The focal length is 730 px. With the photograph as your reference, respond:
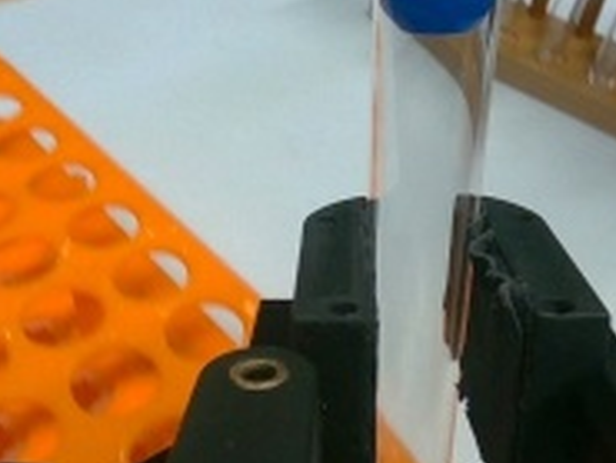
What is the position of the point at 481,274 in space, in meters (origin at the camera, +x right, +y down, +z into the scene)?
(0.021, 0.005, 0.085)

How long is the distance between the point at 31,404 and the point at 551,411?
0.11m

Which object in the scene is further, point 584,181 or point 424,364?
point 584,181

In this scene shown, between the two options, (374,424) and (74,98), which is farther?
(74,98)

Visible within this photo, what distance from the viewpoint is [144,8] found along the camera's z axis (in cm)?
39.4

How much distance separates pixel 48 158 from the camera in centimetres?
20.9

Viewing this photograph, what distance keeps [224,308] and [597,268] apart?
15.8 cm

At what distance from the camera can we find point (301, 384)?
7.0cm

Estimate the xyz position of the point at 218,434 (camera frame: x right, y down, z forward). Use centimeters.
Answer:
(-0.8, 1.8, 6.4)

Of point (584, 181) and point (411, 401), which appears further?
point (584, 181)

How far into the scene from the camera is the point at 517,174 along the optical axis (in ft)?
1.00

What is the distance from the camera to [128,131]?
0.31 metres

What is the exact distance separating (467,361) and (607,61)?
300 millimetres

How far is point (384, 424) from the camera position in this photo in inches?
3.51

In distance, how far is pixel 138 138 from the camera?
0.30 m

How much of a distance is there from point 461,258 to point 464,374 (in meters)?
0.02

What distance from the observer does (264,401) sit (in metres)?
0.07
